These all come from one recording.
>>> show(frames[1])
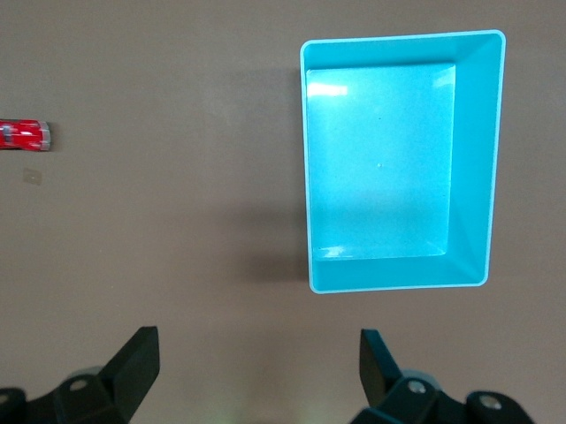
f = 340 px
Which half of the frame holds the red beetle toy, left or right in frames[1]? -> Left
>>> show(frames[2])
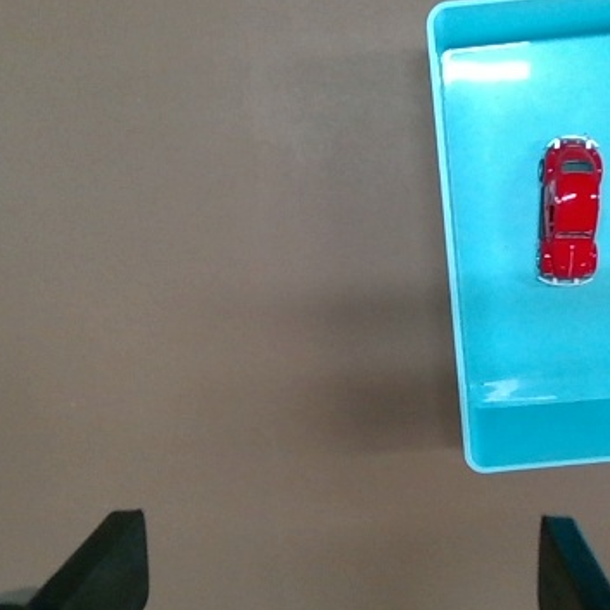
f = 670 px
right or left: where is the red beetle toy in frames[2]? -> Right
